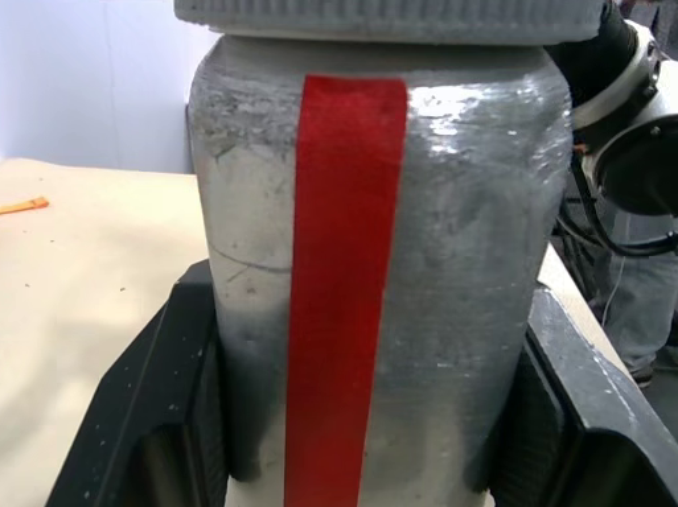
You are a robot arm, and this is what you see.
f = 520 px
farther item, pixel [262, 379] vs pixel [615, 128]: pixel [615, 128]
nearer of pixel [633, 106] and pixel [284, 456]: pixel [284, 456]
pixel [262, 379] / pixel [615, 128] distance: 267 millimeters
